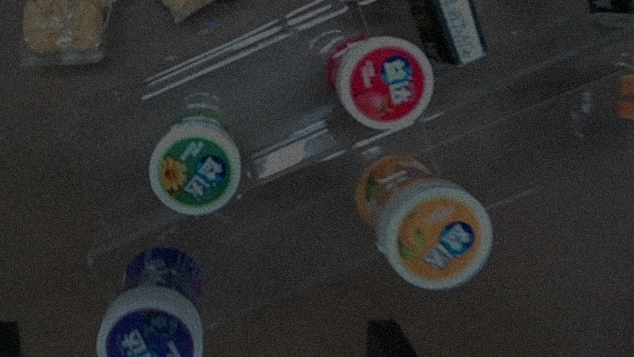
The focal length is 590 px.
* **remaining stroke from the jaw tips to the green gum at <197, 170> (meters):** 0.200
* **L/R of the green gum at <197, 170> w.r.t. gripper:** left
